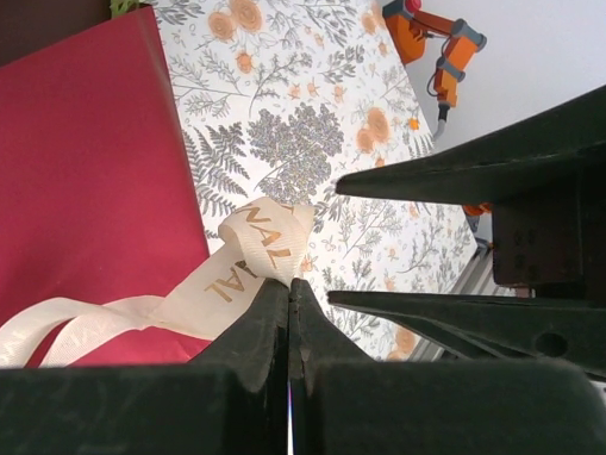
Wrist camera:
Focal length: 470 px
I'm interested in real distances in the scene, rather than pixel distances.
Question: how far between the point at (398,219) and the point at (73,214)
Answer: Roughly 16.2 inches.

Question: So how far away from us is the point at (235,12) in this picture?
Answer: 17.8 inches or so.

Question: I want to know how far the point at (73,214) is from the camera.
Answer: 10.8 inches.

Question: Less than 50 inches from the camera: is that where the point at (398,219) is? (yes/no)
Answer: Yes.

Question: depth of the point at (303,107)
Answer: I'd estimate 19.7 inches.

